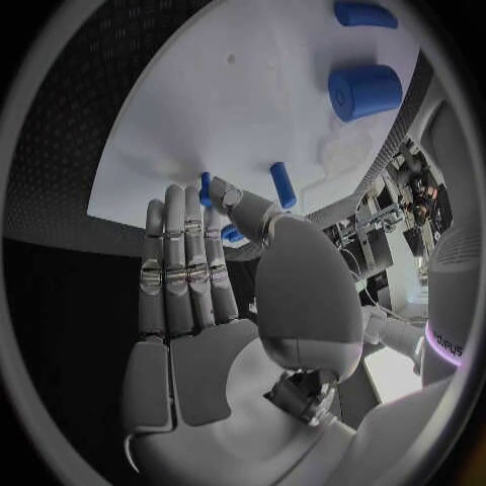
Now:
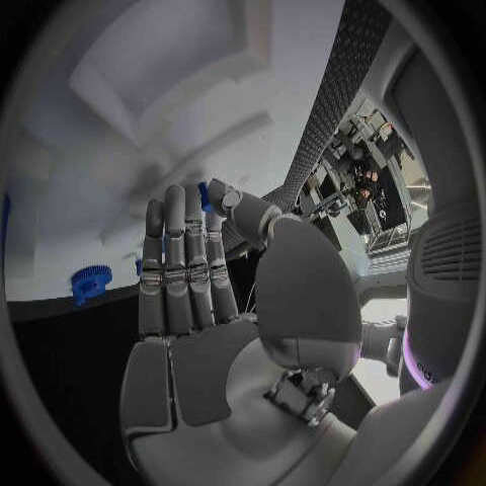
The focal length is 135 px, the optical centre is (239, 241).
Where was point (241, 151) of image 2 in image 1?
[342, 177]
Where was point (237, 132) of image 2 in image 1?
[343, 171]
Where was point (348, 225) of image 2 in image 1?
[404, 243]
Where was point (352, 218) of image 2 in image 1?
[408, 235]
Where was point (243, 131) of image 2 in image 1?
[345, 170]
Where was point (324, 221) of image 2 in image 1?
[379, 233]
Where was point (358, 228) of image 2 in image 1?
[413, 248]
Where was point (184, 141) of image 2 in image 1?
[327, 172]
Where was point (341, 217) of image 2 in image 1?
[397, 232]
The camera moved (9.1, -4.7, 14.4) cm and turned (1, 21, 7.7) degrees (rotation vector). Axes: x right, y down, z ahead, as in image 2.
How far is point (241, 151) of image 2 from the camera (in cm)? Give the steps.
Same point in image 1: (342, 177)
Lens distortion: too large to triangulate
Estimated depth ≈ 10.7 cm
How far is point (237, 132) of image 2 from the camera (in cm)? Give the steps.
Same point in image 1: (343, 171)
Lens distortion: too large to triangulate
Estimated depth ≈ 8.8 cm
